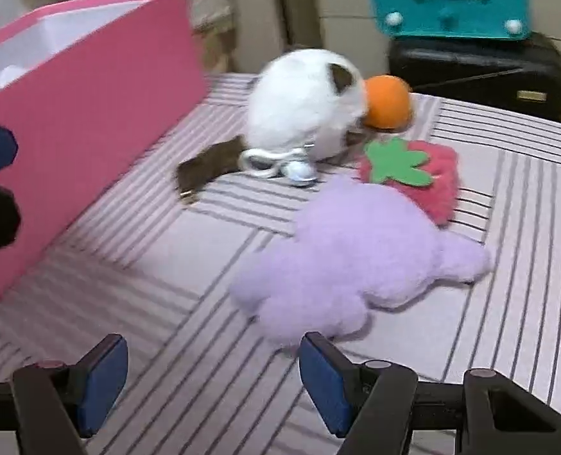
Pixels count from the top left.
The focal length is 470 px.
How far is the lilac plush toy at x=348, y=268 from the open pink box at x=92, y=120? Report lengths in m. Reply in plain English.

From the lilac plush toy at x=348, y=268 to the open pink box at x=92, y=120 it is 0.210 meters.

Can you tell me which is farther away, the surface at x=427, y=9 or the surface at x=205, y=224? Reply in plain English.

Of the surface at x=427, y=9 and the surface at x=205, y=224, the one with the larger depth is the surface at x=427, y=9.

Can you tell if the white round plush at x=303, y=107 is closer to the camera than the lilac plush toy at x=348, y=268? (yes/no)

No

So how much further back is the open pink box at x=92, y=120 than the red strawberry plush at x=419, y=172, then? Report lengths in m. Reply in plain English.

The camera's distance to the open pink box at x=92, y=120 is greater than its distance to the red strawberry plush at x=419, y=172 by 0.058 meters.

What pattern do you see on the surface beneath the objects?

It is pale grey with thin, dark parallel lines running across it.

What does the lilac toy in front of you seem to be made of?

Soft plush fabric

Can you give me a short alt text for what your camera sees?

A robot's gripper reaches toward a few soft toys on a striped surface beside a pink container.

